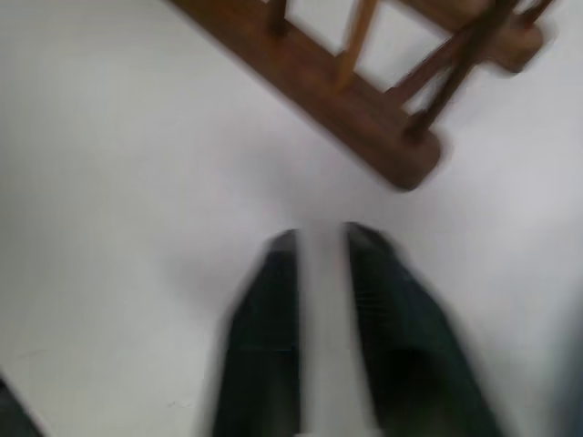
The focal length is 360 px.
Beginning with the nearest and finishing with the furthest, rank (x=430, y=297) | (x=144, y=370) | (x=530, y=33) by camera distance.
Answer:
(x=430, y=297)
(x=144, y=370)
(x=530, y=33)

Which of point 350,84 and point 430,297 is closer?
point 430,297

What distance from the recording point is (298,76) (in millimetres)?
135

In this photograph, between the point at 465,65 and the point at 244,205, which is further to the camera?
the point at 244,205

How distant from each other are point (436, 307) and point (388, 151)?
0.071 metres

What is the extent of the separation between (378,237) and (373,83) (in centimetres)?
6.9

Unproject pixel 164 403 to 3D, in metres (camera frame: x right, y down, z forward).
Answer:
(-0.038, 0.058, 0.110)

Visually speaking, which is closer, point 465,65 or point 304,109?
point 465,65

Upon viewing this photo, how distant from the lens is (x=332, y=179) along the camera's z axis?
0.481 ft

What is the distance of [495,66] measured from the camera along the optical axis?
0.528 feet

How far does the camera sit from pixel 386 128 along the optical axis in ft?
0.421

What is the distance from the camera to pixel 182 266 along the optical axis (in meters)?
0.128

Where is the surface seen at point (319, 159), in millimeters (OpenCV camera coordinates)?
(14, -24, 150)

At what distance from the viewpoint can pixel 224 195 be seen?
0.141 meters

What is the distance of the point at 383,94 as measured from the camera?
0.132 meters

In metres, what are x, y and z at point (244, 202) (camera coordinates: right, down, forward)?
(-0.016, -0.006, 0.140)

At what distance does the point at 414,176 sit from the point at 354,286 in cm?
6.8

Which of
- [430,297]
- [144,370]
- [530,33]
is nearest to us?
[430,297]

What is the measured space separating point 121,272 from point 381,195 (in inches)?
4.01

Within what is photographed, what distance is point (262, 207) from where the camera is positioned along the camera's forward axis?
139 mm

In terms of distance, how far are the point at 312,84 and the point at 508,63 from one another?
0.311ft

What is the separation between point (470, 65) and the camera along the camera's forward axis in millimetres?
101
